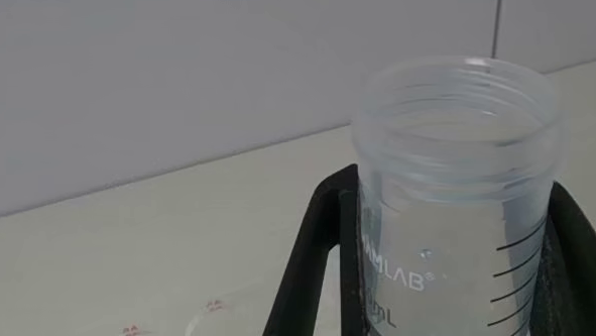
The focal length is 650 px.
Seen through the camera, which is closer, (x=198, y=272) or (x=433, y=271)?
(x=433, y=271)

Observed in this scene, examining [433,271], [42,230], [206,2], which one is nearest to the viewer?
[433,271]

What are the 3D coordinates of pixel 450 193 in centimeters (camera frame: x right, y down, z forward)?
(2.3, 0.4, 9.5)

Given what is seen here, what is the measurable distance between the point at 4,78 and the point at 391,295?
0.35 m

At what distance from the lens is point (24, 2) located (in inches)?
14.77

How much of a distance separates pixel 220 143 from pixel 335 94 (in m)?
0.09

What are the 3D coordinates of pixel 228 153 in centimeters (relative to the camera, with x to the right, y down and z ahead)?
(-4.7, -0.9, 47.8)

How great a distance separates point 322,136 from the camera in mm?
484

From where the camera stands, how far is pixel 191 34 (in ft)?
1.35

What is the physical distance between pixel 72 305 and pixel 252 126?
16.4cm

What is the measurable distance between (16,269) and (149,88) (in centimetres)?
13.9

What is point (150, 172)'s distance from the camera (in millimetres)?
470

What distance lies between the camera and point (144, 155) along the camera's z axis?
0.46 meters

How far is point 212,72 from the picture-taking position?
0.43 meters

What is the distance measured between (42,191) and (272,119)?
15.9 cm

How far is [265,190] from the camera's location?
450 millimetres

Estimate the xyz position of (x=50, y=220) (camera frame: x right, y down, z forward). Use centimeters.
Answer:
(-16.1, 3.6, 45.3)

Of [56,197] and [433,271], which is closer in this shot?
[433,271]

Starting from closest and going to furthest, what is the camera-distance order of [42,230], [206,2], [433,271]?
[433,271], [206,2], [42,230]

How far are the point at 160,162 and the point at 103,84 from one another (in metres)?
0.07

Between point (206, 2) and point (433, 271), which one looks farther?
point (206, 2)

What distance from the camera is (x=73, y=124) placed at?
43.0cm

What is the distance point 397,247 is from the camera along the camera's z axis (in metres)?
0.10
